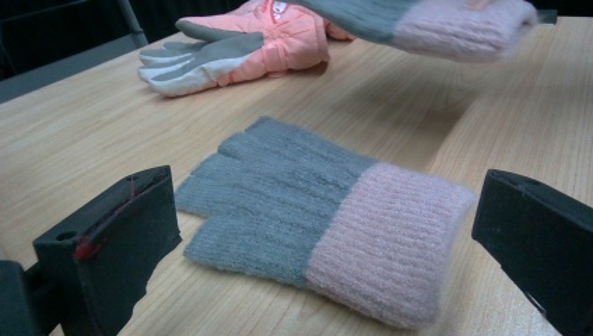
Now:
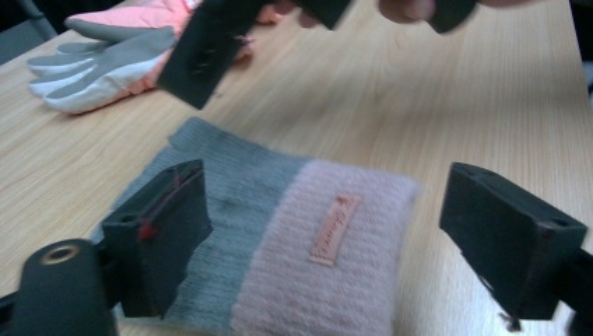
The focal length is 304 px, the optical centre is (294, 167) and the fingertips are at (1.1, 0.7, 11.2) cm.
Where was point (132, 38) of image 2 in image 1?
[227, 38]
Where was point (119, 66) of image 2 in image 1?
[213, 60]
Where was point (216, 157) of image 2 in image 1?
[284, 145]
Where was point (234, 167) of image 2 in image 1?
[302, 155]
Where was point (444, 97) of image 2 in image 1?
[518, 111]
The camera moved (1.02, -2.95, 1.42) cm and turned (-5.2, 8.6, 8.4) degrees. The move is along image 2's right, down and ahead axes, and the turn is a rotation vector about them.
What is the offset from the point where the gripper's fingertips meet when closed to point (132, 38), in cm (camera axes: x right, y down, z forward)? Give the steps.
In image 1: (227, 38)
Lens distortion: small
Without the rotation = (227, 38) rotated by (5.2, -8.6, -8.4) degrees = (151, 12)
Disparity in y = 12 − 38 = -26 px
Pixels from centre = 12 − 167 = -155 px
Depth = (focal length × move down − pixels from centre × move ahead) / disparity = (304 × (-2.95) − (-155) × 1.42) / (-26) = (-896.8 − (-220.1)) / (-26) = -676.7 / (-26) = 26.0 cm
Right of the camera ≈ -14.1 cm
Down from the camera ≈ -11.2 cm
Offset = (right, down, depth) − fingertips = (-14.1, -11.2, 26.0) − (1.1, 0.7, 11.2) = (-15.2, -11.9, 14.8) cm
Would closing now pinch that exact spot? no
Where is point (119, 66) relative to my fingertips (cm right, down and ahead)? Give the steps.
In image 1: (213, 60)
Lens distortion: small
Without the rotation = (213, 60) rotated by (5.2, -8.6, -8.4) degrees = (139, 38)
Disparity in y = 38 − 66 = -28 px
Pixels from centre = 38 − 167 = -129 px
Depth = (focal length × move down − pixels from centre × move ahead) / disparity = (304 × (-2.95) − (-129) × 1.42) / (-28) = (-896.8 − (-183.18)) / (-28) = -713.62 / (-28) = 25.5 cm
Right of the camera ≈ -14.9 cm
Down from the camera ≈ -8.6 cm
Offset = (right, down, depth) − fingertips = (-14.9, -8.6, 25.5) − (1.1, 0.7, 11.2) = (-16.0, -9.3, 14.3) cm
Would closing now pinch that exact spot? no
